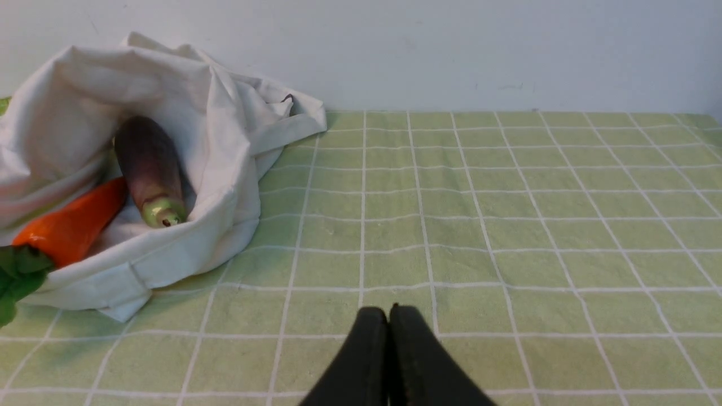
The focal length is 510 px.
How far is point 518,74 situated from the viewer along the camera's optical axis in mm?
546

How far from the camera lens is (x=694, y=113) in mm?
567

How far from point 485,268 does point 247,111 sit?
0.266m

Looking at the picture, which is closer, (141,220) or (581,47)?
(141,220)

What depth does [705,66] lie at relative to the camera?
1.747 feet

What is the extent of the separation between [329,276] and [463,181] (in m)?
0.167

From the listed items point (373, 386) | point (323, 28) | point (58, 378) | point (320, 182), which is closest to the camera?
point (373, 386)

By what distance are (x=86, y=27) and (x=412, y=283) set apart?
44.0cm

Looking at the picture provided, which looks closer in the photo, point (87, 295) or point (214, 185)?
point (87, 295)

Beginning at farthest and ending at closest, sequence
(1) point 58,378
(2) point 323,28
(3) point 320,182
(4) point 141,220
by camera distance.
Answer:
(2) point 323,28
(3) point 320,182
(4) point 141,220
(1) point 58,378

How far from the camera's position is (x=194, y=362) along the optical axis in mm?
295

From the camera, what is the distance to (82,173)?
0.410 m

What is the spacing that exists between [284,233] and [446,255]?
125 millimetres

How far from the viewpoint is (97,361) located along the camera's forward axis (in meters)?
0.296

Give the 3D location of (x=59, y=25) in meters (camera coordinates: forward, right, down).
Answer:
(0.528, -0.321, -0.192)

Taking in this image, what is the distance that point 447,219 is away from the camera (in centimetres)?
40.8

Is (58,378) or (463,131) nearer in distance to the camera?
(58,378)

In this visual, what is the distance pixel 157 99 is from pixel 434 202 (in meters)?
0.251

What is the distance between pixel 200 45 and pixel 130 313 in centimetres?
32.1

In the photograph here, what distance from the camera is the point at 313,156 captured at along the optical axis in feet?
1.621

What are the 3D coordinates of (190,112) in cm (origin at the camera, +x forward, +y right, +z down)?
(43.4, -15.3, -8.4)

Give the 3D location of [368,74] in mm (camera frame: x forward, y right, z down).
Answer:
(550, -4, -149)

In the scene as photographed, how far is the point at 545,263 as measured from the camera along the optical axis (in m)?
0.364
